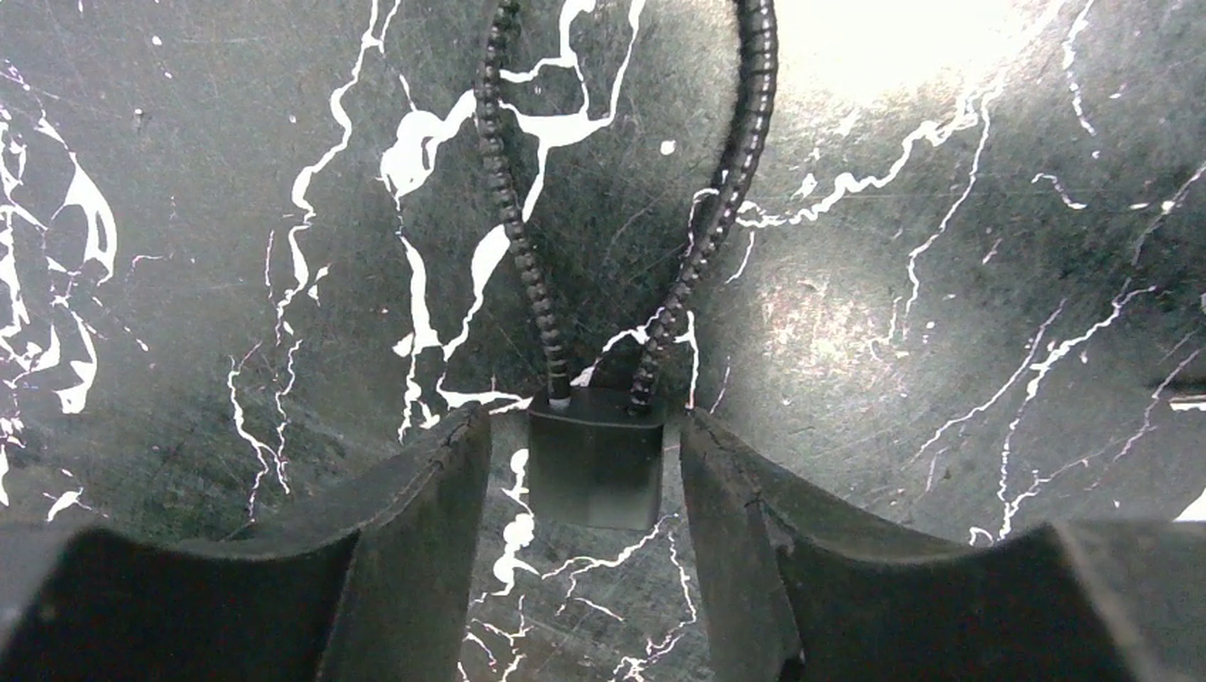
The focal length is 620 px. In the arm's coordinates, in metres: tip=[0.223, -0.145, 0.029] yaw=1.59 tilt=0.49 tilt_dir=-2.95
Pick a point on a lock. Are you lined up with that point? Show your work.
Lock: at (592, 444)
Going straight down, the gripper lands at: (582, 419)
Gap right in the picture ≈ 0.003 m
Gap up in the picture ≈ -0.004 m
Picture right, in the arm's axes = (cos(yaw), sin(yaw)) = (cos(1.59), sin(1.59)) = (-0.019, 1.000)
Picture up, in the arm's axes = (-sin(yaw), cos(yaw)) = (-1.000, -0.019)
Move = gap right × picture right + gap up × picture up = 0.003 × (-0.019, 1.000) + (-0.004) × (-1.000, -0.019) = (0.004, 0.003) m
New position = tip + move = (0.223, -0.145) + (0.004, 0.003) = (0.227, -0.142) m
Length of the move = √(0.004² + 0.003²) = 0.005 m
Lined up (within 0.02 m)? 0.005 < 0.02, so yes
